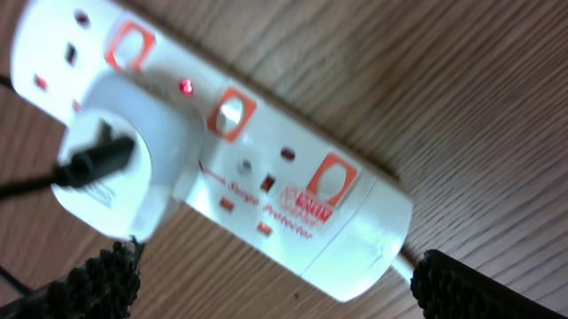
Calculate the end-effector-frame translation, excluding approach, that aligns the gripper with the small red light at column 186, row 87. (in centimeters)
Answer:
4.2 left, then 4.7 up
Determine whether the white adapter at column 125, row 204 is within 4 cm of the end-effector fingertips. True or false?
Answer:
False.
Robot self-check: advance 13 cm in gripper direction; still short of the small red light at column 186, row 87? True or false?
Answer:
False.
